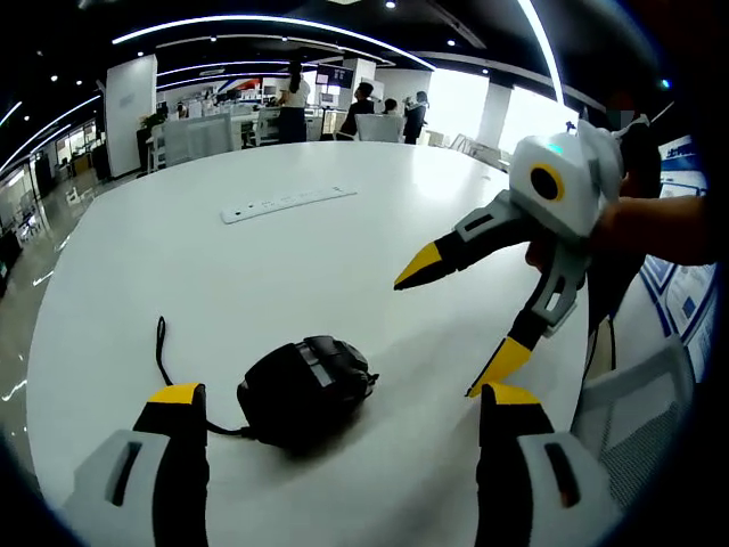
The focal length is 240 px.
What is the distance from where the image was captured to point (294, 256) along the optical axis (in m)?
0.322

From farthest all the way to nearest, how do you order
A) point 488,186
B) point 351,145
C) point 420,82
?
1. point 420,82
2. point 351,145
3. point 488,186

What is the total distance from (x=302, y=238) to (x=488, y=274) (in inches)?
12.18

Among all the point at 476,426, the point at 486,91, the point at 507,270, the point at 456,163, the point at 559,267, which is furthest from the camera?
the point at 486,91

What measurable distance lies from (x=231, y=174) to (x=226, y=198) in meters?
0.176

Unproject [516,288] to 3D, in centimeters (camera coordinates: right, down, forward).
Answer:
(27.9, 1.9, 34.5)

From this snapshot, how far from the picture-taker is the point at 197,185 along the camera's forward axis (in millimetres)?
496

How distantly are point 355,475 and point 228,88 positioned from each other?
271.78 inches

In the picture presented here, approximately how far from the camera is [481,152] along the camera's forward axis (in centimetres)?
446.6

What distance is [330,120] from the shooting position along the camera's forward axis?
129.52 inches

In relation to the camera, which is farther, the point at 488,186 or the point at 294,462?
the point at 488,186

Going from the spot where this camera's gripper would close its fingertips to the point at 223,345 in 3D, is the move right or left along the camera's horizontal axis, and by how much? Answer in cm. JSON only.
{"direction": "left", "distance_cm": 13.0}

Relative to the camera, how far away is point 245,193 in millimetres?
467

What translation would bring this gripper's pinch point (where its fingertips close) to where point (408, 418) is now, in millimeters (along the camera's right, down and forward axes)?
(43, 63, 63)

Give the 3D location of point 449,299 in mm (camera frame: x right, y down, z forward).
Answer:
(127, 28, 302)

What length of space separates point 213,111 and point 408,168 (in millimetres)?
5284

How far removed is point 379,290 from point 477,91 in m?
6.250

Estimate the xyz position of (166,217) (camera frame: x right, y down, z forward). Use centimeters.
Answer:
(-37.7, -12.2, 36.8)

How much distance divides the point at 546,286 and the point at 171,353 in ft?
1.073

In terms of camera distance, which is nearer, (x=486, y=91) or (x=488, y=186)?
(x=488, y=186)

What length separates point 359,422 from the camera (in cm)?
17.3

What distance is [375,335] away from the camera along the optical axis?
0.244 meters

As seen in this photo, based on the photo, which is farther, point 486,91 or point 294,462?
point 486,91

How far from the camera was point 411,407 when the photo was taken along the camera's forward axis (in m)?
0.188

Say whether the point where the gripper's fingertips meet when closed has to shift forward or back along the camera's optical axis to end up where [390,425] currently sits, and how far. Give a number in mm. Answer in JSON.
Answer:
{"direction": "forward", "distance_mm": 58}

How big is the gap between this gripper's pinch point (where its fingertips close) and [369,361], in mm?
106

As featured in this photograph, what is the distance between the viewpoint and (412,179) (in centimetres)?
70.1
